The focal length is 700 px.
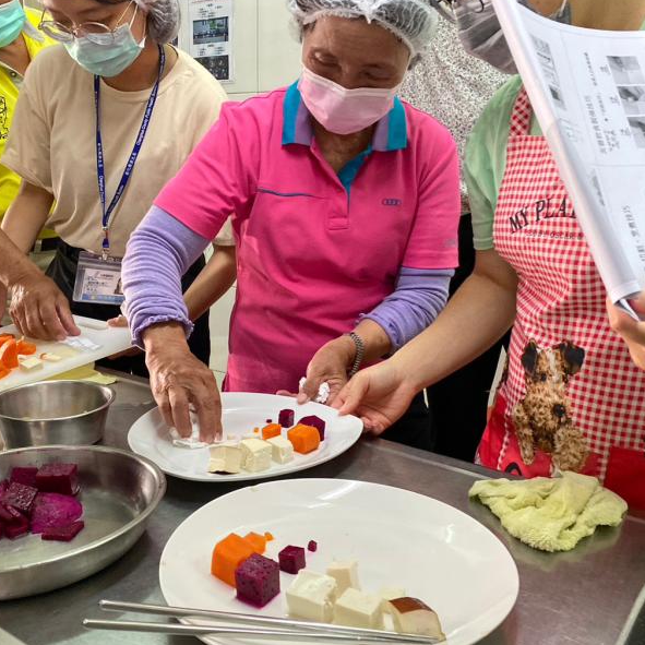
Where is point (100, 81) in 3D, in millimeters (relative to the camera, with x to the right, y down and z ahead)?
(-589, -642, 1860)

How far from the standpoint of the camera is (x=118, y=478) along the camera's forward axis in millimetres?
978

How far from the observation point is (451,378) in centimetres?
258

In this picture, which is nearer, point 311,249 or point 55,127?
point 311,249

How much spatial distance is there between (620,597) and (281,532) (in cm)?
42

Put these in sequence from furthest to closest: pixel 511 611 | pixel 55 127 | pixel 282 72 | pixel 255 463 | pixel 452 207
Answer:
pixel 282 72 → pixel 55 127 → pixel 452 207 → pixel 255 463 → pixel 511 611

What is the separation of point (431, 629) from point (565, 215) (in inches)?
28.7

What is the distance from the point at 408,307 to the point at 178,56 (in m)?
1.02

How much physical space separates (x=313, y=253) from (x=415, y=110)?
0.41m

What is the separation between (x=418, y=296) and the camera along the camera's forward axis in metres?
1.49

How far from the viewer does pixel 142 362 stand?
1.93m

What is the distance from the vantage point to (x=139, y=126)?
72.3 inches

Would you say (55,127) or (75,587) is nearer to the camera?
(75,587)

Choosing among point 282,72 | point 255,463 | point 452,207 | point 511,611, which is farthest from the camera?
point 282,72

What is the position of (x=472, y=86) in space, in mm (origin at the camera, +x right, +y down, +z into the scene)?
(488, -769, 2285)

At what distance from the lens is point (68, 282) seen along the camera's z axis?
201 cm

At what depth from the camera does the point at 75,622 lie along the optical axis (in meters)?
0.75

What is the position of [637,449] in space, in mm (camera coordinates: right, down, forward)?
(504, 202, 1119)

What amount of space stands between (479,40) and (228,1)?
2.64 m

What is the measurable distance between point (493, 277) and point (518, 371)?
0.66 feet

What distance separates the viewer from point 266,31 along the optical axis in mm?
3426

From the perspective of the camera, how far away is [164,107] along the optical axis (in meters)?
1.83

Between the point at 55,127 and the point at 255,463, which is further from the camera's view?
the point at 55,127
